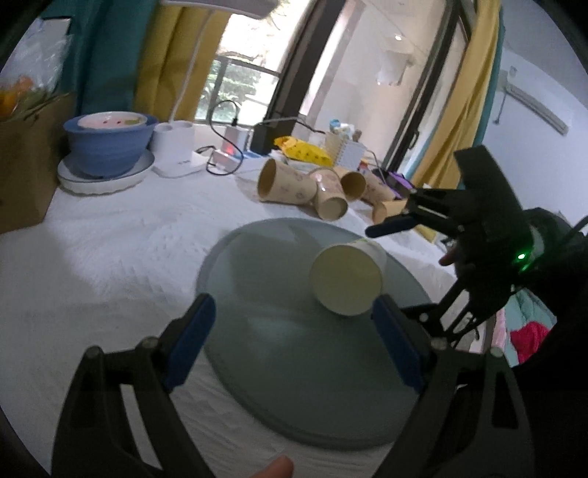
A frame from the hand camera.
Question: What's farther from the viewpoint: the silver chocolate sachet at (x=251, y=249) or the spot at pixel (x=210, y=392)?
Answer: This image doesn't seem to have a silver chocolate sachet in it.

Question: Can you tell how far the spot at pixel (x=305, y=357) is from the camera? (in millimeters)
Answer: approx. 169 mm

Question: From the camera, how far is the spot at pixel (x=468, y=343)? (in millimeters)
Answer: approx. 248 mm

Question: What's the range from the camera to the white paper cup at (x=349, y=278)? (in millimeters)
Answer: approx. 204 mm

